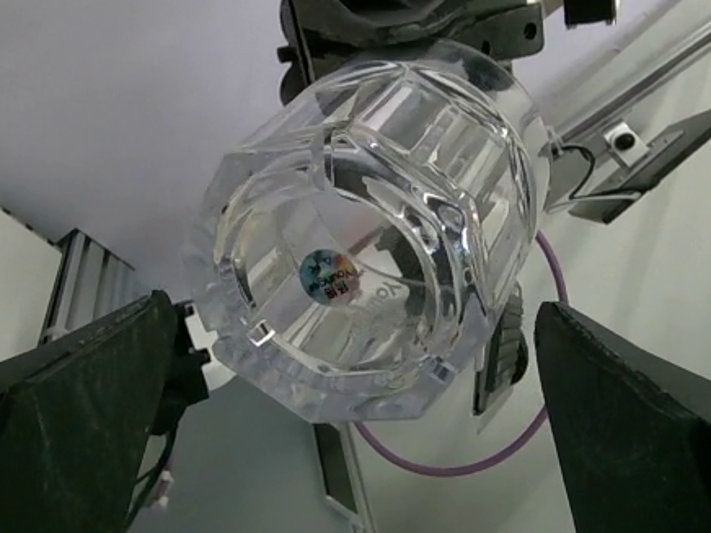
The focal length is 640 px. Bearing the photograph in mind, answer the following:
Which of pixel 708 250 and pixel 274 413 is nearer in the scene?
pixel 274 413

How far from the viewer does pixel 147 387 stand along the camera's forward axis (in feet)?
0.445

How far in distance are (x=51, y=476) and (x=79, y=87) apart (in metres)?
0.679

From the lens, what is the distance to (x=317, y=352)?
0.134 metres

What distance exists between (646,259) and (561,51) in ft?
1.653

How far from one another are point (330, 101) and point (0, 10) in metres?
0.635

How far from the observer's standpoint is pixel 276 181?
120 mm

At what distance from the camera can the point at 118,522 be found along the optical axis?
123mm

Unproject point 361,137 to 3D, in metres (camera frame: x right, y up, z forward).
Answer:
(0.001, 0.024, 0.119)

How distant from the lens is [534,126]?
0.578 feet

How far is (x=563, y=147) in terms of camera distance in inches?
32.68

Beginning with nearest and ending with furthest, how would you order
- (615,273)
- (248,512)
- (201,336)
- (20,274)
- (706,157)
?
1. (201,336)
2. (20,274)
3. (248,512)
4. (706,157)
5. (615,273)

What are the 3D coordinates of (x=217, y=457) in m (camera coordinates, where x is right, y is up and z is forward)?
(-0.161, -0.223, 0.765)

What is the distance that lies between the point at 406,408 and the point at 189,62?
2.136 ft

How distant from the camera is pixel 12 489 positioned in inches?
3.47

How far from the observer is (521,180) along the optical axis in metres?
0.154

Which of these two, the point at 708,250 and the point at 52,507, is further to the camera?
the point at 708,250

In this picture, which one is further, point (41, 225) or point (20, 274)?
point (41, 225)

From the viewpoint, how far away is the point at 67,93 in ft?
2.261

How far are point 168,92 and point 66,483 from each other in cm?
67.3

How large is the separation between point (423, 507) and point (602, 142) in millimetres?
981

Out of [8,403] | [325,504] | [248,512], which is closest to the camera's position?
[8,403]

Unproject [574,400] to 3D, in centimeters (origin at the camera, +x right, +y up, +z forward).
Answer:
(4.1, -2.5, 12.0)
